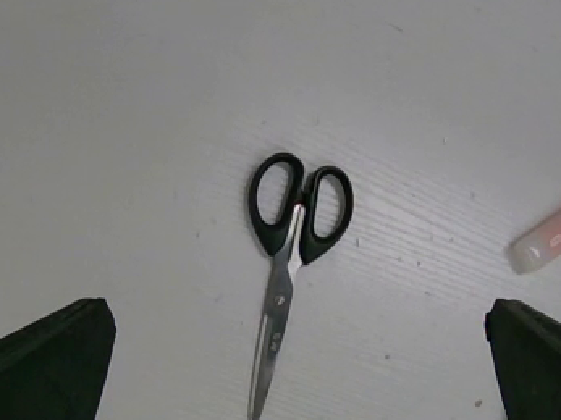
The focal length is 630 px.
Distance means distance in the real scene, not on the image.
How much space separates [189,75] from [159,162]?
5.6 centimetres

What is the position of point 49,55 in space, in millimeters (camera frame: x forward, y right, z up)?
(363, -127, 85)

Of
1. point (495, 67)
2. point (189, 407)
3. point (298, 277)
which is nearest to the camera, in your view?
point (189, 407)

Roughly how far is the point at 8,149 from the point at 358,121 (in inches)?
7.96

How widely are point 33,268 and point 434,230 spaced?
0.782 feet

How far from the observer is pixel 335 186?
0.389m

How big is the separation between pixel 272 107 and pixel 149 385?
177 millimetres

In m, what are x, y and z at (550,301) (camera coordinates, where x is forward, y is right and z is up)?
(0.415, 0.184, -0.062)

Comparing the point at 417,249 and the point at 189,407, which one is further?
the point at 417,249

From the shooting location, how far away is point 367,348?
1.243 feet

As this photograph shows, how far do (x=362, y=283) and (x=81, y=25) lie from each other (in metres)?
0.221

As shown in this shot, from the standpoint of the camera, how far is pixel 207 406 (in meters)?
0.352

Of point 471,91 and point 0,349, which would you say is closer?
point 0,349

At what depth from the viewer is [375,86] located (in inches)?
16.08

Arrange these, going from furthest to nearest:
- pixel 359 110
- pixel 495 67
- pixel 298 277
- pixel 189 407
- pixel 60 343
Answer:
pixel 495 67 > pixel 359 110 > pixel 298 277 > pixel 189 407 > pixel 60 343

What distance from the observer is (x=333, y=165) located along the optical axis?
393 millimetres

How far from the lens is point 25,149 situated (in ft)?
1.154

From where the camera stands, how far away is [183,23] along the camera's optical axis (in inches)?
15.13

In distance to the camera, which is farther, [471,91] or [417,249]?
[471,91]

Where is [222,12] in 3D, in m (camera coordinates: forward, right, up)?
(0.391, -0.035, 0.119)

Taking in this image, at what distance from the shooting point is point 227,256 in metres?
0.368

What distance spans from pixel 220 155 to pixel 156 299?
0.299ft

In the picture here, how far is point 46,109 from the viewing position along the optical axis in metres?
0.358
